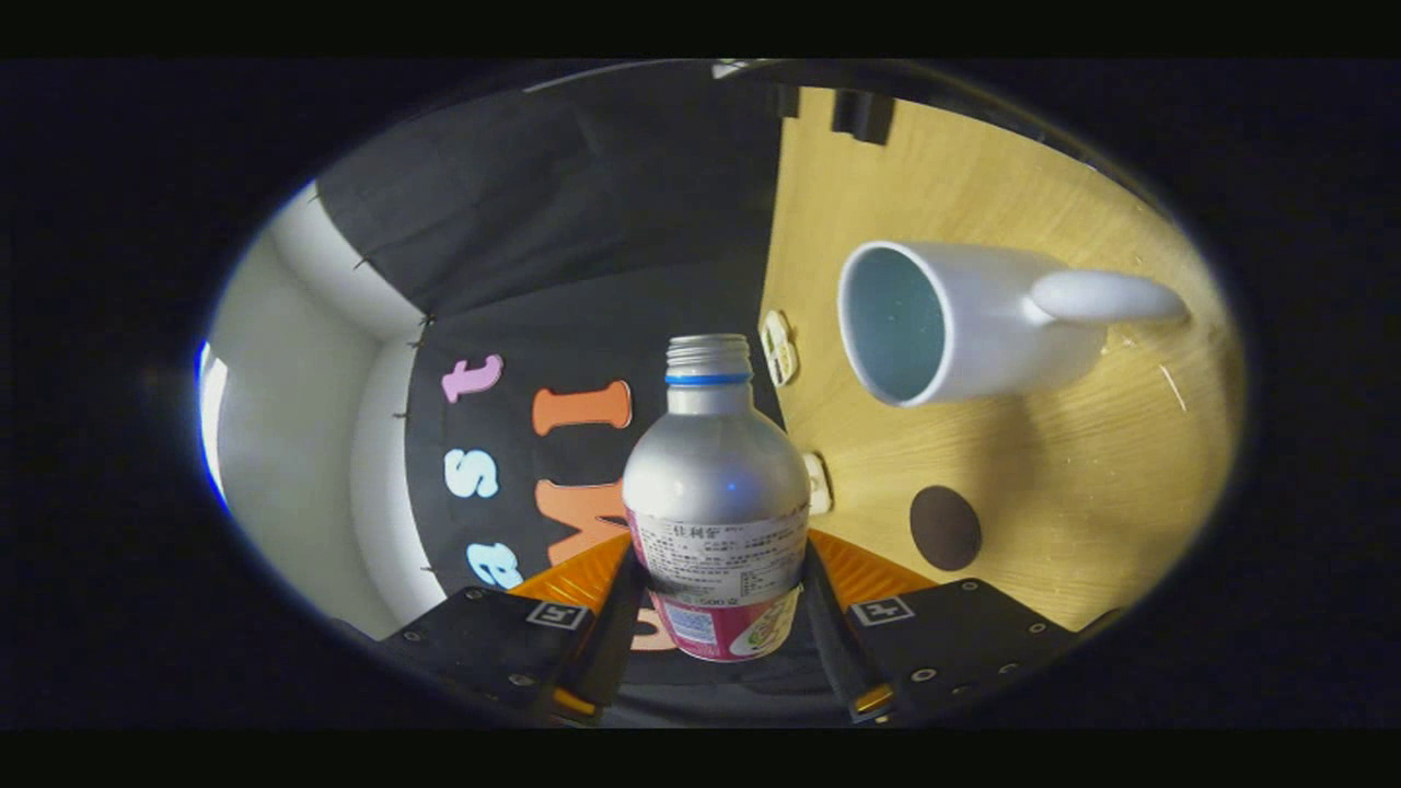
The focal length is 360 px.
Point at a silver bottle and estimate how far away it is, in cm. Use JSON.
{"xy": [717, 493], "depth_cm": 9.6}
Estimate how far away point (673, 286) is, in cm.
100.3
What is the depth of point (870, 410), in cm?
35.9
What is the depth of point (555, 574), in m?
0.101
